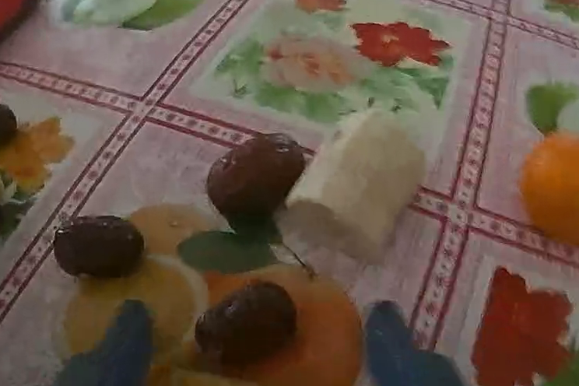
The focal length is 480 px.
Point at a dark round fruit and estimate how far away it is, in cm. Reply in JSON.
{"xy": [91, 245], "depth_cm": 13.1}
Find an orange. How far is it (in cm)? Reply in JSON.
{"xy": [575, 192], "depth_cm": 11.4}
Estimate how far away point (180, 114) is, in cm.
17.7
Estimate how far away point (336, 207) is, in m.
0.119
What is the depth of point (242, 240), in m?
0.144
